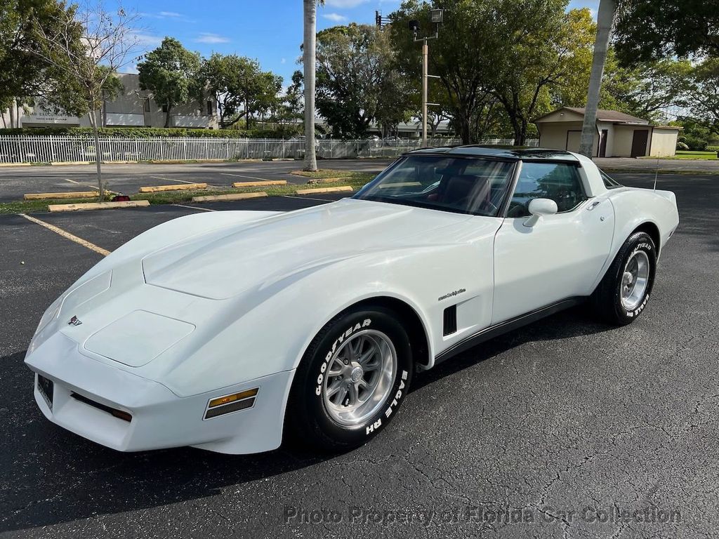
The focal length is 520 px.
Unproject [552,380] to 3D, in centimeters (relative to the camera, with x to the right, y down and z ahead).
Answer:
(122, 70, 326)

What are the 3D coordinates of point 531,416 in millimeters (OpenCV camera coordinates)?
(955, 815, 2854)

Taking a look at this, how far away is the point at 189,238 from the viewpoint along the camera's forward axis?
11.1 feet

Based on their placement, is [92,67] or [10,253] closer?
[10,253]

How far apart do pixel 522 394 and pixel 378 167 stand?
24.9 meters

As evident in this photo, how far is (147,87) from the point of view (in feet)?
161

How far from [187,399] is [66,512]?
71cm

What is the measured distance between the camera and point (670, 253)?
659 cm

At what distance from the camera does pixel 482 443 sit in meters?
2.60

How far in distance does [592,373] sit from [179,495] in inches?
102

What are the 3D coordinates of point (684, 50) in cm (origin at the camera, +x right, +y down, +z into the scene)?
(1079, -725, 1708)

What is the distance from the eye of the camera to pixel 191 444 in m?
2.07

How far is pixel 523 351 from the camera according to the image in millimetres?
3688

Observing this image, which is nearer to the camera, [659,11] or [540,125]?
[659,11]

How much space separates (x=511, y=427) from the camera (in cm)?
274

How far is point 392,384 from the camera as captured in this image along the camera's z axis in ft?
8.63

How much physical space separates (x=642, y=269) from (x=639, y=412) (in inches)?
74.4

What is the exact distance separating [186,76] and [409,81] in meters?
24.6

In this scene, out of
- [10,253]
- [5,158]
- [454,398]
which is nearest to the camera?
[454,398]

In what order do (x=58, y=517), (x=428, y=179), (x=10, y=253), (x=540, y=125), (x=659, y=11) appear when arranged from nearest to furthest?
(x=58, y=517) < (x=428, y=179) < (x=10, y=253) < (x=659, y=11) < (x=540, y=125)

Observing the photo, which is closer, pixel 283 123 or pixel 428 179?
pixel 428 179

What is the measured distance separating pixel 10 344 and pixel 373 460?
2856 mm

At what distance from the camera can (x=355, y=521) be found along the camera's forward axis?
81.2 inches
